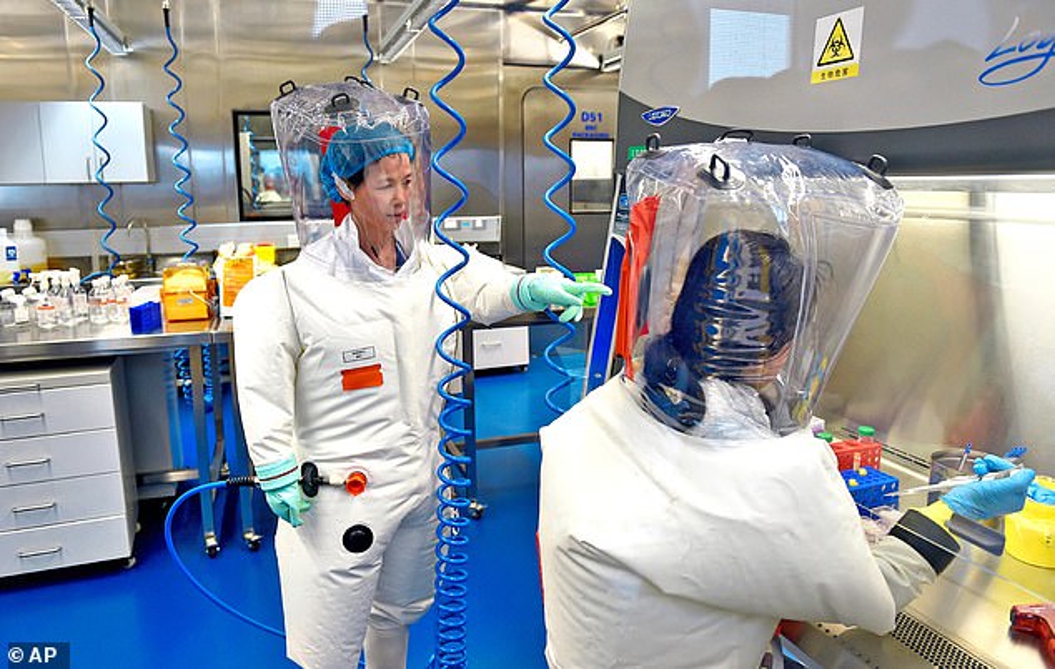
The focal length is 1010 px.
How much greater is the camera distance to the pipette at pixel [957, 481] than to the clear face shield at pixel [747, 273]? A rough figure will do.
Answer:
Approx. 29 cm.
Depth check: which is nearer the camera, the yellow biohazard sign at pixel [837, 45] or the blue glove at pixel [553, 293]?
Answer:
The yellow biohazard sign.
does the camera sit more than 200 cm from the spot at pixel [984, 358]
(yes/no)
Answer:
No.
